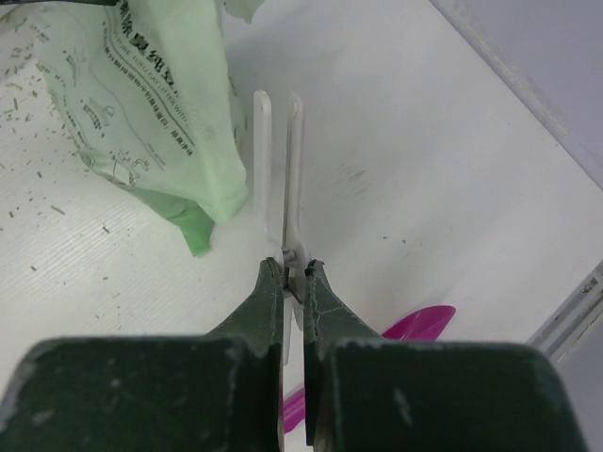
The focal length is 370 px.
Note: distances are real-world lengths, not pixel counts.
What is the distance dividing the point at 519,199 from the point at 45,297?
54.7 centimetres

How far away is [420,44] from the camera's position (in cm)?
46.2

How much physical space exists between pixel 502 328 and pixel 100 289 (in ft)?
1.475

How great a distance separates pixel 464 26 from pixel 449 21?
2.0 cm

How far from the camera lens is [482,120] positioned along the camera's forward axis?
1.500ft

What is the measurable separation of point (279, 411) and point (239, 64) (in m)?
0.439

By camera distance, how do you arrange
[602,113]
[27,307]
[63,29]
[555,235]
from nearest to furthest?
[63,29] < [27,307] < [602,113] < [555,235]

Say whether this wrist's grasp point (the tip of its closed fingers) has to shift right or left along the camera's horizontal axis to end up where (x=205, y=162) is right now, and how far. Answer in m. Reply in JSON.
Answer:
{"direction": "left", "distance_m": 0.056}

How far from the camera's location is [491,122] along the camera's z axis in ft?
1.502

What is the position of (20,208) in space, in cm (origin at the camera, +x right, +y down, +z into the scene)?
(-29.7, -2.0, 38.5)

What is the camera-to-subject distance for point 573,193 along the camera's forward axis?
45.7 centimetres

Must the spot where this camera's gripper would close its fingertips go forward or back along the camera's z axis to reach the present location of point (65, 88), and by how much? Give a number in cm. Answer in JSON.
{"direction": "forward", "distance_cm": 12.7}

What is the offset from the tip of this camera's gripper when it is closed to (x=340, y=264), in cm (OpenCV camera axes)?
(4.6, 2.5, 26.4)

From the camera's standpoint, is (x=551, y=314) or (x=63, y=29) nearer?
(x=63, y=29)

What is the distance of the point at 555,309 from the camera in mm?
436

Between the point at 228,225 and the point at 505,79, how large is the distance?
15.46 inches

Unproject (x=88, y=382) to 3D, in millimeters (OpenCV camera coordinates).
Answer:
(-19, 14, 32)

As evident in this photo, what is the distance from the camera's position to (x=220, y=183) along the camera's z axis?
9.01 inches

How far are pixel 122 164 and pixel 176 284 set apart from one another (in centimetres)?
16.3

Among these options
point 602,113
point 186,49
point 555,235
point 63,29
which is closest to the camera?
point 186,49

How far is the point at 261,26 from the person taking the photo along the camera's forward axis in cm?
44.3

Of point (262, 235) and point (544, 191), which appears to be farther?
point (544, 191)

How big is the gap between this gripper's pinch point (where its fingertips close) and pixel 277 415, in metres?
0.088

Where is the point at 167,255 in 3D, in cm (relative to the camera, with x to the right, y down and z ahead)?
(-14.4, 3.1, 39.4)

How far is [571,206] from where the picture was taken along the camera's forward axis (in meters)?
0.454

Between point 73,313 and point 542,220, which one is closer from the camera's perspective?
point 73,313

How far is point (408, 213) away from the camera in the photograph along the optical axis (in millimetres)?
430
